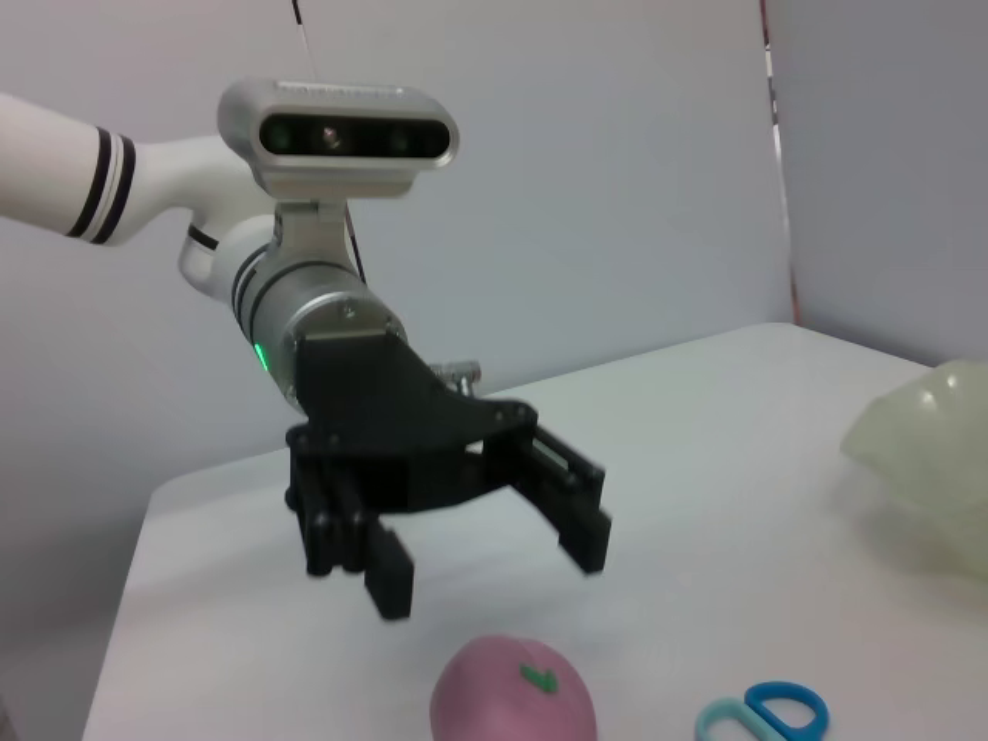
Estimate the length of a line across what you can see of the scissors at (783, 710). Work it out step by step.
Physical size ≈ 4.7 cm
Endpoints: (703, 710), (828, 710)
Size in the image = 828 − 703 = 125 px
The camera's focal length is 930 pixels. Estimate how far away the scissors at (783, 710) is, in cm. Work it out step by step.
Depth = focal length × physical size ÷ size in the image = 930 × 4.7 ÷ 125 = 35.0 cm
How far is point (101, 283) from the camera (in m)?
0.773
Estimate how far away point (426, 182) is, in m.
0.810
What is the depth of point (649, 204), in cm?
85.7
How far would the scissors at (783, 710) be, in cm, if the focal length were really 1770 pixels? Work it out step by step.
Depth = focal length × physical size ÷ size in the image = 1770 × 4.7 ÷ 125 = 66.6 cm
